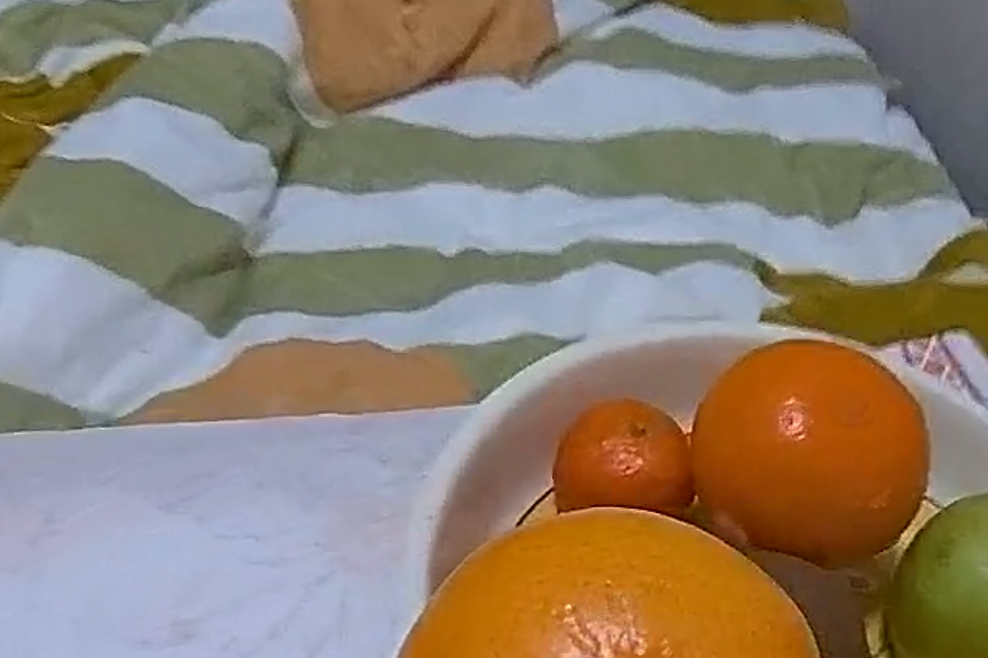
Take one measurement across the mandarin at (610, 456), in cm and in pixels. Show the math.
Actual size ≈ 3.4 cm
Edges: (555, 454), (692, 459)
Size in the image = √((692 − 555)² + (459 − 454)²) = 137 px
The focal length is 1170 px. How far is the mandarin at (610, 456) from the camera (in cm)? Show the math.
Depth = focal length × actual size ÷ size in the image = 1170 × 3.4 ÷ 137 = 29.0 cm
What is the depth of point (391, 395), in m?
0.516
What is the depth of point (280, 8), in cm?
71.0
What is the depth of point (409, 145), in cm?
74.1
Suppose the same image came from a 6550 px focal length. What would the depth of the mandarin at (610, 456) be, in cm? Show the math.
Depth = focal length × actual size ÷ size in the image = 6550 × 3.4 ÷ 137 = 162.6 cm
